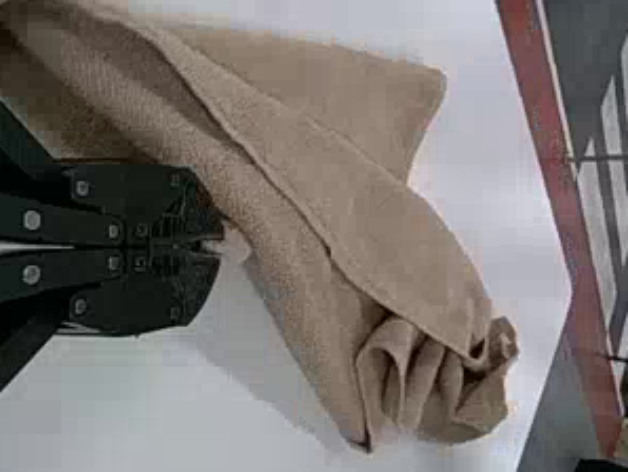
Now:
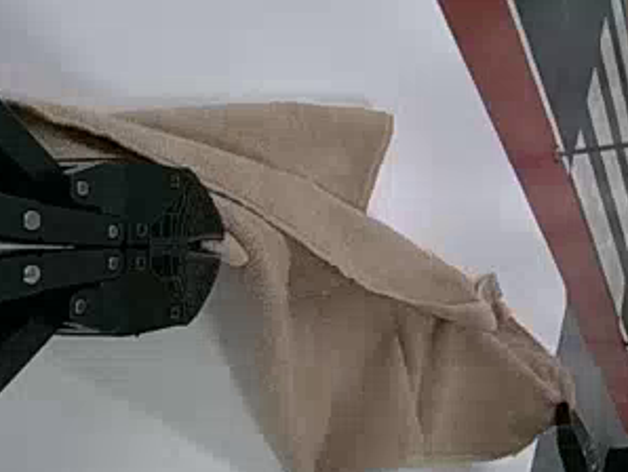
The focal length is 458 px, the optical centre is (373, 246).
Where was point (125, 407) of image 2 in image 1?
[68, 350]
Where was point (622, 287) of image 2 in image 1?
[613, 302]
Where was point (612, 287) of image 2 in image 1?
[603, 300]
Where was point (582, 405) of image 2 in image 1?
[560, 414]
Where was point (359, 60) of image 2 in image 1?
out of view
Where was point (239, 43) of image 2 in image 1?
out of view
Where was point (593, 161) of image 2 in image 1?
[600, 170]
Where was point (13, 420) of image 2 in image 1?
out of view
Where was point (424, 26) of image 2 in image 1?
out of view
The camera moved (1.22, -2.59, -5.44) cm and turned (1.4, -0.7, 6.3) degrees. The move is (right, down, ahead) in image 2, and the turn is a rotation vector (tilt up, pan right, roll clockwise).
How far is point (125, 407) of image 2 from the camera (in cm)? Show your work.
Same point in image 1: (68, 350)
Lens distortion: small
Corrected for the turn = (68, 350) rotated by (-1.4, 0.7, -6.3) degrees = (88, 394)
Shift in x = 88 − 125 = -37 px
Pixels from centre = 88 − 373 = -285 px
Depth = (focal length × move right − pixels from centre × move ahead) / shift = (458 × 1.22 − (-285) × (-5.44)) / (-37) = (558.76 − 1550.4) / (-37) = -991.64 / (-37) = 26.8 cm
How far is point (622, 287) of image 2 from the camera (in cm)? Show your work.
Same point in image 1: (613, 302)
Lens distortion: small
Corrected for the turn = (613, 302) rotated by (-1.4, 0.7, -6.3) degrees = (626, 287)
Shift in x = 626 − 622 = 4 px, too small to triangulate
Depth by eye ≈ 509.9 cm
